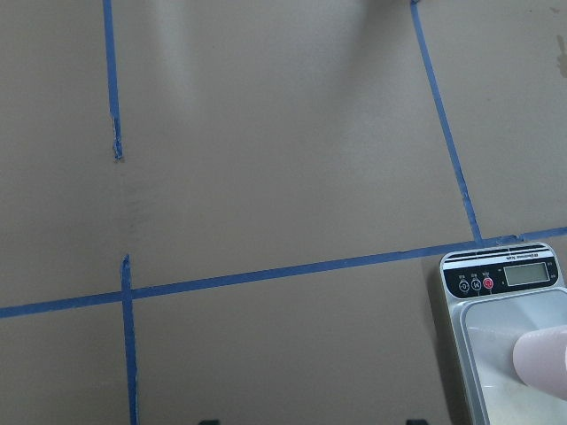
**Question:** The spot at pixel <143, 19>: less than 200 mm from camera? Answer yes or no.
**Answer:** no

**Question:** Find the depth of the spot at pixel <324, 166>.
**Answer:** 487 mm

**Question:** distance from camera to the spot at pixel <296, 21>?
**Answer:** 533 mm

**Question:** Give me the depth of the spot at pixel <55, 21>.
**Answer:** 484 mm

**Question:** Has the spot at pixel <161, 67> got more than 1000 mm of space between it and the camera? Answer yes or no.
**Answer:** no

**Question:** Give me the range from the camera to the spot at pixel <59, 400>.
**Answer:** 386 mm

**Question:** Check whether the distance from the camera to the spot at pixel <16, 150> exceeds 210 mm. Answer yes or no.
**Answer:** yes

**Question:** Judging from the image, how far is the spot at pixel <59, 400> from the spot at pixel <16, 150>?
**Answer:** 261 mm

